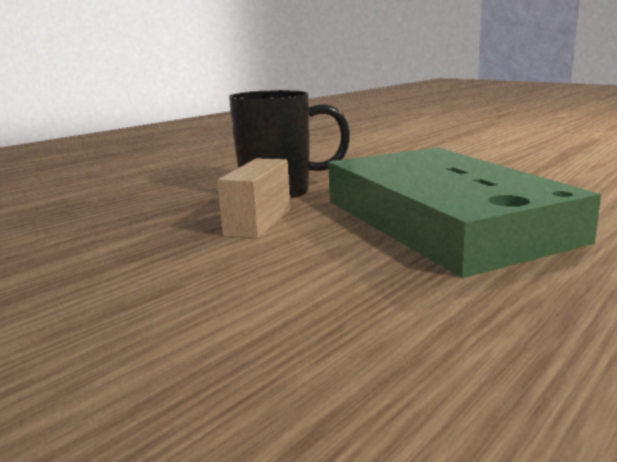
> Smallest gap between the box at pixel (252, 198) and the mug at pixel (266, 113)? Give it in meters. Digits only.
0.023
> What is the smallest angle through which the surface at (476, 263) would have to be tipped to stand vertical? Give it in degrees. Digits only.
0
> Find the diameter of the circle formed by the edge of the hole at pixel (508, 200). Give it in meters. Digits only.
0.030
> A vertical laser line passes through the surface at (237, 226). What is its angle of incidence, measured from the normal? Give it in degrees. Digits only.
90
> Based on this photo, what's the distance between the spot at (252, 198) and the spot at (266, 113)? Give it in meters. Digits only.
0.117
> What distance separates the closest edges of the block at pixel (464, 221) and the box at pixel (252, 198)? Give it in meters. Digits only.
0.044
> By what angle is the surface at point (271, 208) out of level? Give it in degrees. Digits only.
90
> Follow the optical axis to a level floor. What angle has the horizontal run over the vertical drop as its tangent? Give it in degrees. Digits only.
70
